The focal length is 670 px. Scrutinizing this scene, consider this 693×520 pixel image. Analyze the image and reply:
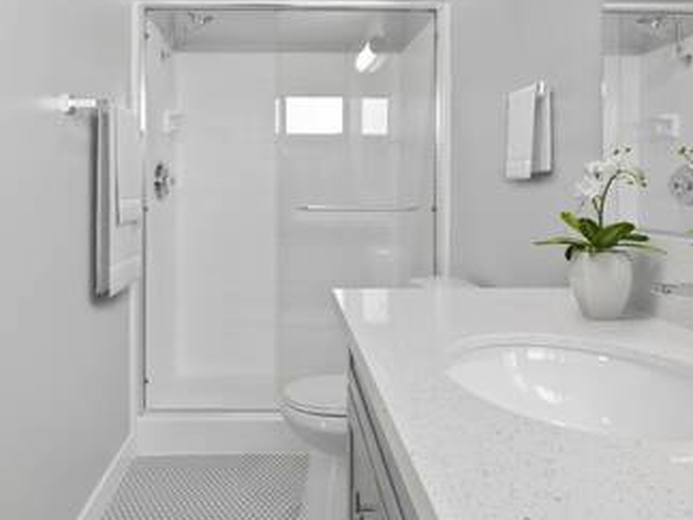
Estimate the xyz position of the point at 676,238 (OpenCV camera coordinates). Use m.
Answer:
(0.62, -0.05, 1.34)

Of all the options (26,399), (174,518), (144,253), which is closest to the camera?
(26,399)

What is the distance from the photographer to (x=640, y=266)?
4.82ft

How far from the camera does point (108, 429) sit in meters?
2.42

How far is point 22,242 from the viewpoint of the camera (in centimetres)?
155

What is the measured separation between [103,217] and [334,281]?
126cm

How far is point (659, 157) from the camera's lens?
1373 mm

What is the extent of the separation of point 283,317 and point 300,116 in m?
0.94

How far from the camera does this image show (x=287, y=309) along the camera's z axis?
10.3 feet

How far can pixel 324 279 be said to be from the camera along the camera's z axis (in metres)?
3.09

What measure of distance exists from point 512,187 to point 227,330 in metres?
1.72

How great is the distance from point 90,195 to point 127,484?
1.14 meters

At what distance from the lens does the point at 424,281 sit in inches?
106

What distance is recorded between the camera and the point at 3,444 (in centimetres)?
149

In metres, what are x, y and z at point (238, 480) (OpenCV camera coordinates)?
(-0.42, 0.83, 2.61)

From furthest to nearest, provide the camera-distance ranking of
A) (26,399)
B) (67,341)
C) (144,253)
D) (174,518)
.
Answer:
(144,253) → (174,518) → (67,341) → (26,399)

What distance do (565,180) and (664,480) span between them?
127 centimetres

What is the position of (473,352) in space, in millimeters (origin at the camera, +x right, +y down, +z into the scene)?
(205, 147, 1142)

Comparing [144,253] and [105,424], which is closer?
[105,424]

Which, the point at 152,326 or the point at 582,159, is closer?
the point at 582,159

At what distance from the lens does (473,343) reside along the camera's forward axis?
1.15 m

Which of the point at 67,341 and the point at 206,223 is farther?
the point at 206,223

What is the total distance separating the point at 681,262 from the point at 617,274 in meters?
0.12
